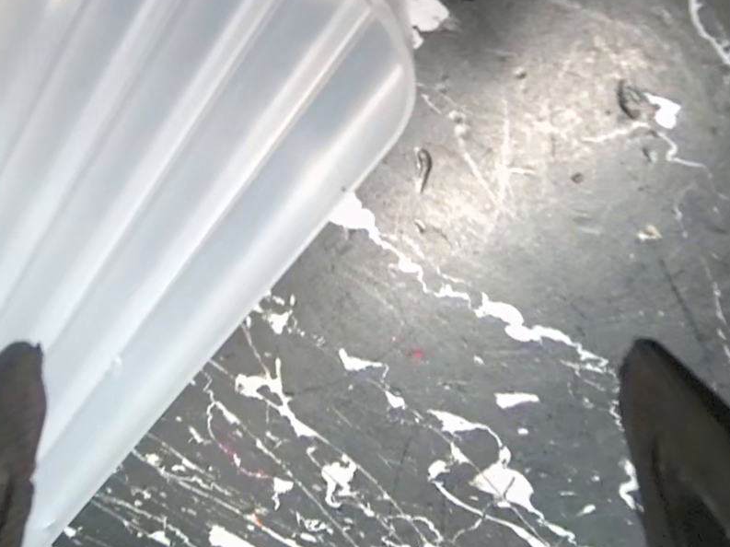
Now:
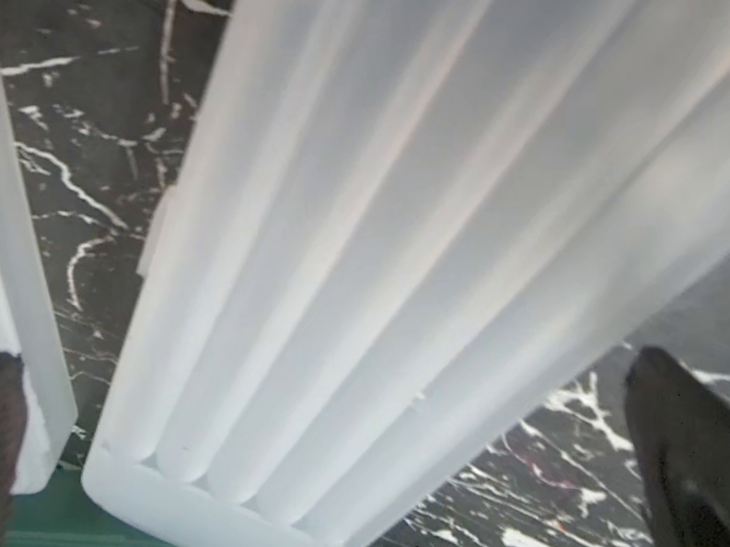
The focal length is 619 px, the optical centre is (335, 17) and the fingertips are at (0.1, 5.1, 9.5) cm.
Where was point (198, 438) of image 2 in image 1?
out of view
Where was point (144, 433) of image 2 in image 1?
out of view
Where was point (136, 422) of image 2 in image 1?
out of view
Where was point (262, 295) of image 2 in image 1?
out of view
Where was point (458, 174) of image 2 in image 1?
[144, 152]
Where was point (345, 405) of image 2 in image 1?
[57, 374]
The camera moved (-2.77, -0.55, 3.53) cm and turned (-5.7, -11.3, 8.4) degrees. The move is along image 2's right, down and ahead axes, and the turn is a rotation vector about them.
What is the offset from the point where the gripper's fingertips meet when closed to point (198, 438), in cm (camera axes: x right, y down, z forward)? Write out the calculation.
In image 1: out of view, so can't triangulate
Estimated depth ≈ 15.0 cm
Right of the camera ≈ -3.3 cm
Down from the camera ≈ 9.5 cm
From the fingertips = (right, down, depth) − fingertips = (-3.3, 9.5, 15.0) − (0.1, 5.1, 9.5) = (-3.4, 4.4, 5.5) cm
Between the fingers? no
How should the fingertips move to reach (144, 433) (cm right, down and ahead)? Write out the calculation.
In image 1: out of view, so can't triangulate
Estimated depth ≈ 15.3 cm
Right of the camera ≈ -4.7 cm
Down from the camera ≈ 9.6 cm
From the fingertips = (right, down, depth) − fingertips = (-4.7, 9.6, 15.3) − (0.1, 5.1, 9.5) = (-4.8, 4.5, 5.8) cm
Between the fingers? no
